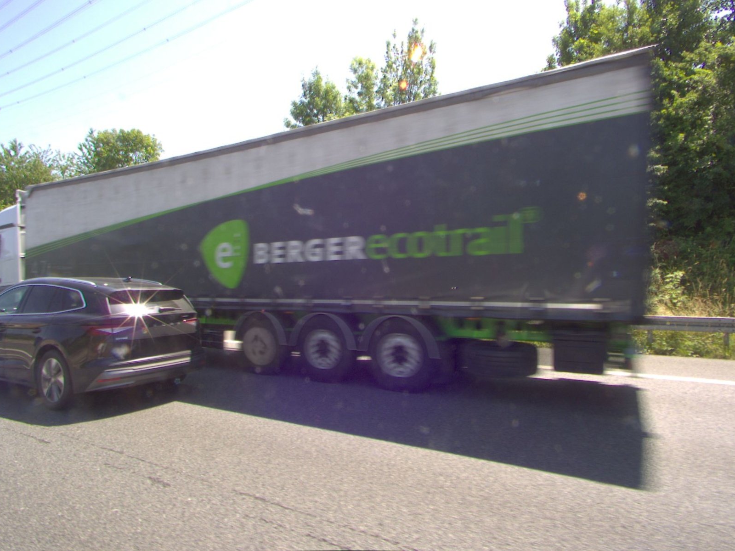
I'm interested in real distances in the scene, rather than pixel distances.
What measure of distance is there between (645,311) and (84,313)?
6424mm

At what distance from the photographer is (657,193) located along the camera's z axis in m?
4.89

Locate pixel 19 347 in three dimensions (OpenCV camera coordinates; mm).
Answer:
(-4587, 911, 5703)

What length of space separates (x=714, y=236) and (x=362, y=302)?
1343 cm

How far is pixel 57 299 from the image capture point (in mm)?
5623

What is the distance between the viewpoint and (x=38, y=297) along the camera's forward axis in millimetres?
5849

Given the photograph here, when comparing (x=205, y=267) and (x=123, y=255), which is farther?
(x=123, y=255)

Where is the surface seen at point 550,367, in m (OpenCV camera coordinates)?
(2.21, 1.08, 5.57)

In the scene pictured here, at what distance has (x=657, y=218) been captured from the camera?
490cm

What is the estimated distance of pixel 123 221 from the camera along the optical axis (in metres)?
9.39

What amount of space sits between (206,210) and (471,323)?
5098 mm

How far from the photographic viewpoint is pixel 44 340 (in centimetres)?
538

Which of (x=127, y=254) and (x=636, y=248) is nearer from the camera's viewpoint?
(x=636, y=248)

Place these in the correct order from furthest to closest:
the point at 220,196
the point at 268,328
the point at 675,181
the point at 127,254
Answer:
the point at 127,254 > the point at 220,196 > the point at 268,328 > the point at 675,181

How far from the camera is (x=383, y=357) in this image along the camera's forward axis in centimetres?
718

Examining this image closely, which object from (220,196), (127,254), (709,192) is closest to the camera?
(220,196)

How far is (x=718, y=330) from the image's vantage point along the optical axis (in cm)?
985

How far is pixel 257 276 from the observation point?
24.7 ft

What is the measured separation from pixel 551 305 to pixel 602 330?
1255mm

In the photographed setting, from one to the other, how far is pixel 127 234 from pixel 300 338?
491cm

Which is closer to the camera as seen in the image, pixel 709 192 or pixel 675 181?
pixel 675 181

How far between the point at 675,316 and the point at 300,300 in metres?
4.82

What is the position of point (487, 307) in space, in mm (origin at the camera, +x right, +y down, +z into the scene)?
(1483, 389, 5690)
